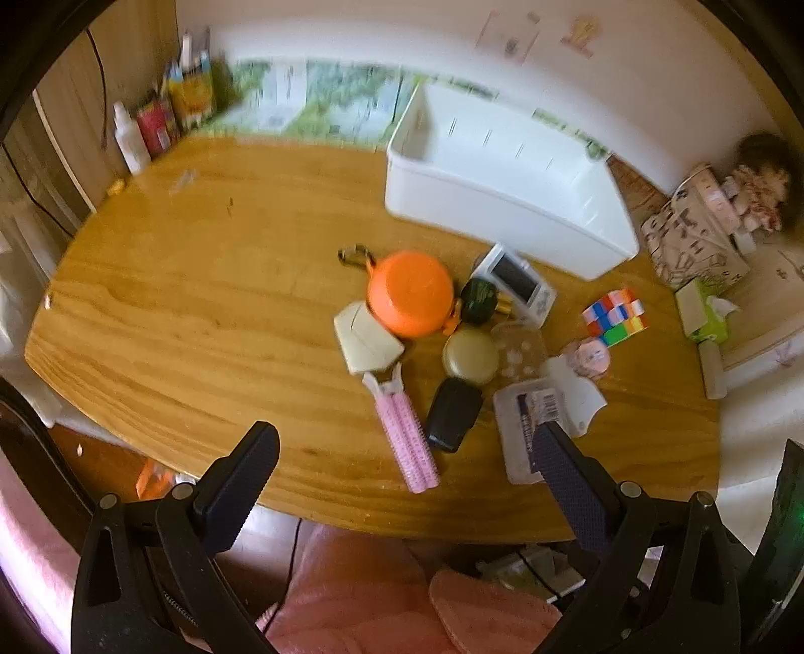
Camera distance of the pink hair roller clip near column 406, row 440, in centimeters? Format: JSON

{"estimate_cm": 23.1}

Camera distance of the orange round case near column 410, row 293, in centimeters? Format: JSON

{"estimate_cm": 24.8}

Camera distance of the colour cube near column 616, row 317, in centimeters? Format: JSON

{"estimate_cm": 28.3}

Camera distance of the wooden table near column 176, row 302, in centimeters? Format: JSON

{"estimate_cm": 24.9}

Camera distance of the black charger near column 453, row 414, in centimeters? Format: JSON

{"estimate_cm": 23.7}

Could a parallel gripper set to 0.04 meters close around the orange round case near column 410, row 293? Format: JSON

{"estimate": false}

